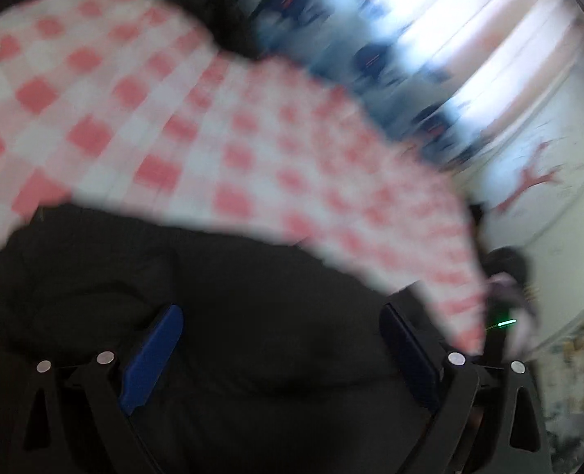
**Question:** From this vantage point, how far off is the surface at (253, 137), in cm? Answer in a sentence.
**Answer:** In camera coordinates, the surface at (253, 137) has a depth of 46.6 cm.

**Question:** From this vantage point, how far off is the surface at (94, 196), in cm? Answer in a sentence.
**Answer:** In camera coordinates, the surface at (94, 196) has a depth of 19.8 cm.

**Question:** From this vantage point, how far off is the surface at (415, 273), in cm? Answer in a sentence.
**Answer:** In camera coordinates, the surface at (415, 273) has a depth of 54.5 cm.

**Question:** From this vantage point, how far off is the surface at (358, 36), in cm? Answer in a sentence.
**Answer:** In camera coordinates, the surface at (358, 36) has a depth of 71.1 cm.

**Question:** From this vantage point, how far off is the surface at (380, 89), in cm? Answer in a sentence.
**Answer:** In camera coordinates, the surface at (380, 89) has a depth of 91.9 cm.

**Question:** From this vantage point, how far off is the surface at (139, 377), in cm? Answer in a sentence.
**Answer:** In camera coordinates, the surface at (139, 377) has a depth of 6.5 cm.

